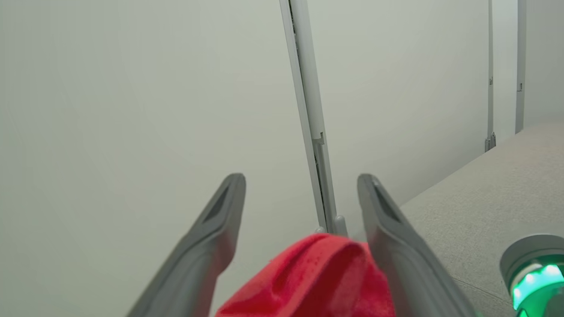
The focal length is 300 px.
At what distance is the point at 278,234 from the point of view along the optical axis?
0.758 m

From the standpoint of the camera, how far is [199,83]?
0.597 meters

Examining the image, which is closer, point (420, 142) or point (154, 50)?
point (154, 50)

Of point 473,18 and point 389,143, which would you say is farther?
point 473,18

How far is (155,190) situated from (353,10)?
65.7cm

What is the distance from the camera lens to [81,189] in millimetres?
518

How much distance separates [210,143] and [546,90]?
115.9 cm

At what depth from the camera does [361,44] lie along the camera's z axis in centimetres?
81.0

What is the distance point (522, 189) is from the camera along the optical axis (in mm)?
552

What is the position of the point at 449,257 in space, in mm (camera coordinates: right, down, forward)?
(272, 162, 451)

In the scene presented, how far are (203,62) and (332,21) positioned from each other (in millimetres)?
357

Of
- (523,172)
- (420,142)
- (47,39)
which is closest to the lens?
(47,39)

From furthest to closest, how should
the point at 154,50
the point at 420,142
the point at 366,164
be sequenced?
the point at 420,142, the point at 366,164, the point at 154,50

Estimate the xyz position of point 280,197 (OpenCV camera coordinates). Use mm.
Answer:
(-2, 99, 746)

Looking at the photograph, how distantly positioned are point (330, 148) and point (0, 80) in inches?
25.97

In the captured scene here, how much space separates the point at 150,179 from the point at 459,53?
117.3 cm

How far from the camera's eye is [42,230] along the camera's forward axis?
49.6 cm

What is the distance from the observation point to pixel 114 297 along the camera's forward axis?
22.40 inches

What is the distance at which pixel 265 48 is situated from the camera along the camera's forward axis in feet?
2.174

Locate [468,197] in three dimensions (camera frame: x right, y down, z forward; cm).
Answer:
(38.8, 8.2, 57.5)

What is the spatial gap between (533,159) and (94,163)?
0.958m

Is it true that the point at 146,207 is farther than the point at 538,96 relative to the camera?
No

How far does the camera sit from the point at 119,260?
22.26 inches
